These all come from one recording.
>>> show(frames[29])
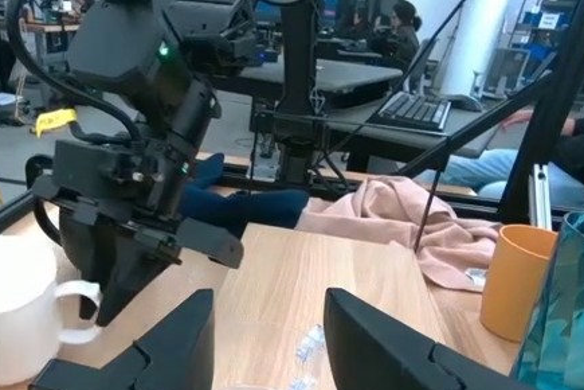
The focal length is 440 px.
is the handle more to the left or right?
left
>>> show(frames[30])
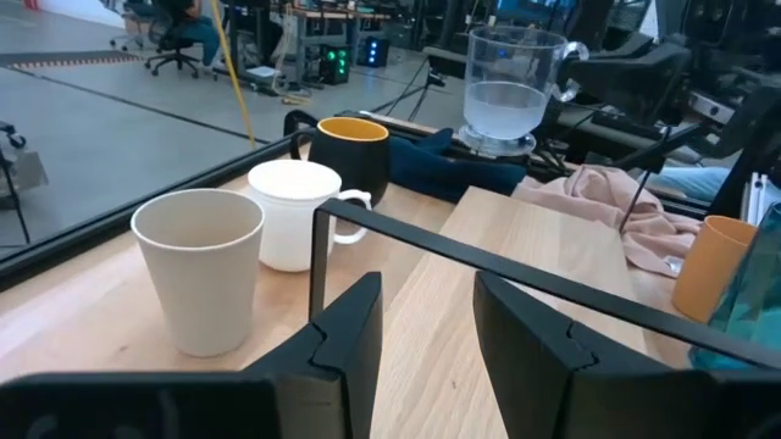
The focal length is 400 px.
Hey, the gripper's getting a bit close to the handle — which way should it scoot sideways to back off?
left
